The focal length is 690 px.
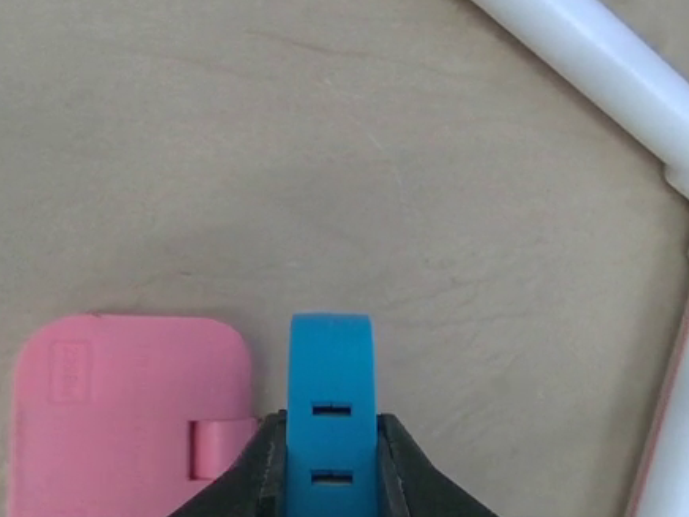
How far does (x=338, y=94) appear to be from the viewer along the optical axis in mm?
216

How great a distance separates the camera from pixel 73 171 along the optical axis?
0.177 meters

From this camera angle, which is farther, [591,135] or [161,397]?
[591,135]

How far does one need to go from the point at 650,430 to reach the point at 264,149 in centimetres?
16.7

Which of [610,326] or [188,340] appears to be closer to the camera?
[188,340]

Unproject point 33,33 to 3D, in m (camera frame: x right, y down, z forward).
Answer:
(-0.080, -0.058, 0.179)

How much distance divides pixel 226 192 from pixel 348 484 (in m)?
0.104

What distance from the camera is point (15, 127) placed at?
0.568 feet

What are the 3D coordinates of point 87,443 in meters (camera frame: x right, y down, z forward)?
(-0.058, 0.042, 0.152)

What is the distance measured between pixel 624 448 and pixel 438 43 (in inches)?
6.17

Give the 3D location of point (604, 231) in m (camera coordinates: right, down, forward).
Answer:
(0.097, -0.010, 0.256)

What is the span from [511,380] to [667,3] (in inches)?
7.12

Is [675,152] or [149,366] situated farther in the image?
[675,152]

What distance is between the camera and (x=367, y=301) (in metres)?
0.207

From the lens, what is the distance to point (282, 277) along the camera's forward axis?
0.197 meters

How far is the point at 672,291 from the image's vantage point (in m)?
0.267

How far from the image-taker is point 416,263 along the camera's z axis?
0.713ft

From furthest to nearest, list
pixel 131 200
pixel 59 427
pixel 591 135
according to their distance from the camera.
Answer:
pixel 591 135 → pixel 131 200 → pixel 59 427

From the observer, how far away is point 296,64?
0.693 ft

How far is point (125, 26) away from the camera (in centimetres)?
19.0

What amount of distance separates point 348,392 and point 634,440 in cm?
16.6

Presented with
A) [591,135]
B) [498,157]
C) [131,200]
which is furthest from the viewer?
[591,135]

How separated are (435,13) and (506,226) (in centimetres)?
7.6
